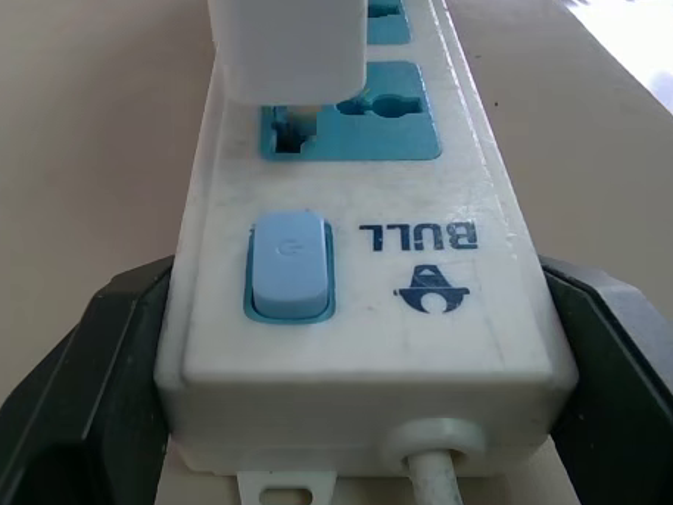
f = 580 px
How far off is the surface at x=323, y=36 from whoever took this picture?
8.4 centimetres

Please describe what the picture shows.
The picture shows a white BULL power strip with blue outlets and a blue switch on a plain light surface, with a white object over one of its outlets and dark gripper fingers on either side.

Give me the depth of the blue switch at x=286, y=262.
8.5 centimetres

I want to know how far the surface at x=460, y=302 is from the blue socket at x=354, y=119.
4.6 centimetres

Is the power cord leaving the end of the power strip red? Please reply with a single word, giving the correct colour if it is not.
White.

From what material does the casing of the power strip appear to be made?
The casing appears to be made of hard plastic.

